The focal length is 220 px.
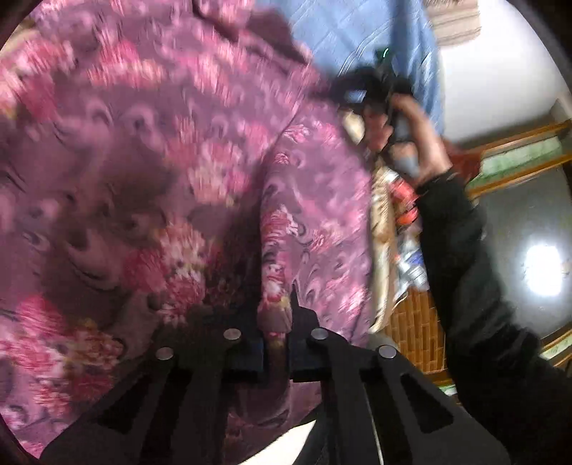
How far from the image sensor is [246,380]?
0.211 feet

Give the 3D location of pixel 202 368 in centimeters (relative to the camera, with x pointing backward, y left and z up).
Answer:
(-6.2, 2.5, -4.5)

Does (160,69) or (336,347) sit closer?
(336,347)

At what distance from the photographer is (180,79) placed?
0.121 metres

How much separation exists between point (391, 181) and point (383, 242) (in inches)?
12.03

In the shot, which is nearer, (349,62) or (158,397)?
(158,397)

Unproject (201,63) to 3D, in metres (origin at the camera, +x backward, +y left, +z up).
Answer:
(-0.143, 0.067, 0.152)

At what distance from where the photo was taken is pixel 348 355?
0.067m

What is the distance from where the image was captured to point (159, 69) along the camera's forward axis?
105mm

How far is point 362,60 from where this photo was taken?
327 mm

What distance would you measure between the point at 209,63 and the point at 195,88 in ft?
0.170

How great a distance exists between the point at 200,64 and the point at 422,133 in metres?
0.258

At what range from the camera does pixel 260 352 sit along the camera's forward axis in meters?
0.074

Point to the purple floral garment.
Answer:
(179, 161)

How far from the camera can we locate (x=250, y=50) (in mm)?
210

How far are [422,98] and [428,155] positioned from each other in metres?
0.470

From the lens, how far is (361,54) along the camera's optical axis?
1.031 feet

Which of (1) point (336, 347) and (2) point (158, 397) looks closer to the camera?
(2) point (158, 397)
